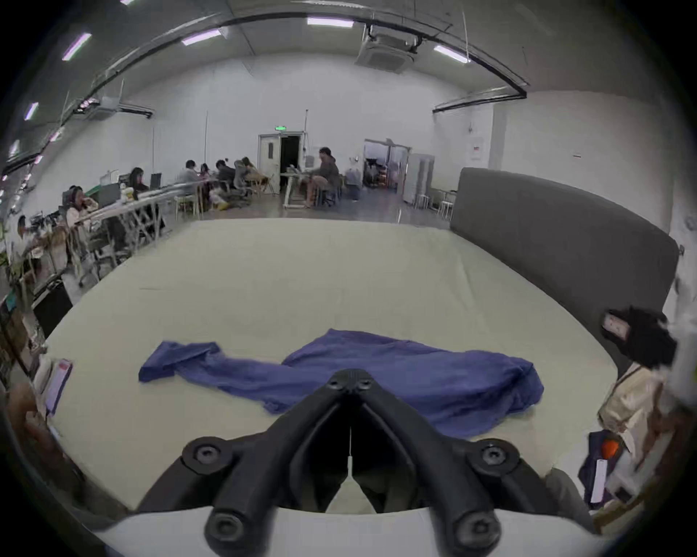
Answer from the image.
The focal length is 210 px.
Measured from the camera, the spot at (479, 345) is 41.3 centimetres away.
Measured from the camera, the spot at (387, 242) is 101.2 centimetres away.
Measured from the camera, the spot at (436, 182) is 702.7 centimetres away.
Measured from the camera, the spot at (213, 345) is 34.1 centimetres away.
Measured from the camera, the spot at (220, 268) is 62.4 centimetres away.
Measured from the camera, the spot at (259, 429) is 22.8 centimetres away.
